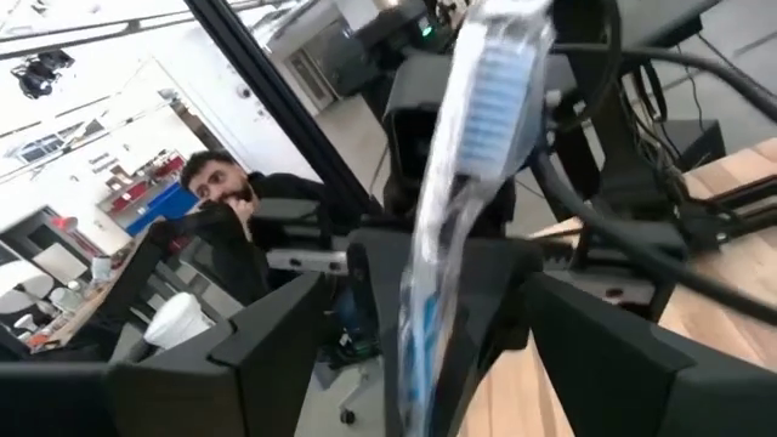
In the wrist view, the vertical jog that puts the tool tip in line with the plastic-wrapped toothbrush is 4.6 cm up.
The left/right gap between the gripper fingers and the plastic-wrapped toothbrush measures 1.1 cm to the right.
